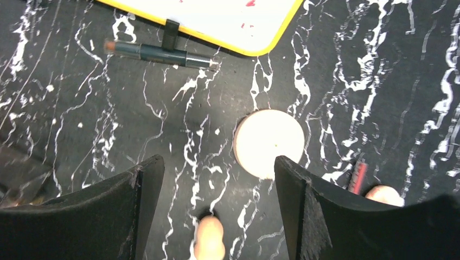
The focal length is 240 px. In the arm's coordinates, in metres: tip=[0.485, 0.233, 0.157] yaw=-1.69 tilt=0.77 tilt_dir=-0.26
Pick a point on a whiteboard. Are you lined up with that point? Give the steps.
Whiteboard: at (242, 24)
Going straight down, the gripper lands at: (206, 134)
Gap right in the image ≈ 0.033 m
Gap up in the image ≈ 0.113 m
Image right, in the arm's axes = (cos(yaw), sin(yaw)) = (cos(-1.69), sin(-1.69)) = (-0.119, -0.993)
Image up, in the arm's axes = (-sin(yaw), cos(yaw)) = (0.993, -0.119)
Move = gap right × image right + gap up × image up = 0.033 × (-0.119, -0.993) + 0.113 × (0.993, -0.119) = (0.108, -0.046) m
Goal = tip + move = (0.485, 0.233) + (0.108, -0.046) = (0.593, 0.187) m
Length of the move = √(0.108² + (-0.046)²) = 0.117 m
Lined up (within 0.02 m)? 0.117 ≥ 0.02, so no
